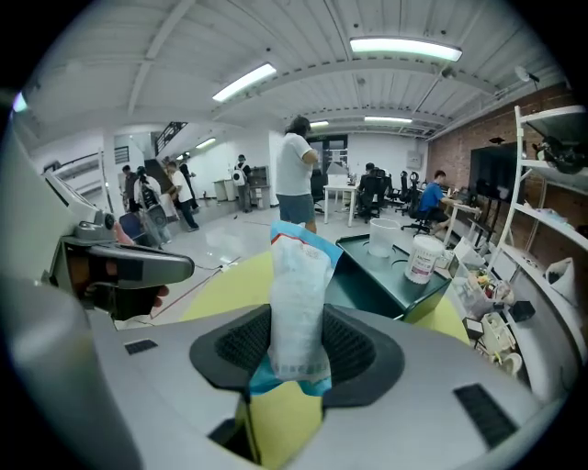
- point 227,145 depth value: 4.26 m.
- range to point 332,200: 5.13 m.
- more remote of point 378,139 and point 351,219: Point 378,139.
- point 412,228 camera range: 2.47 m.
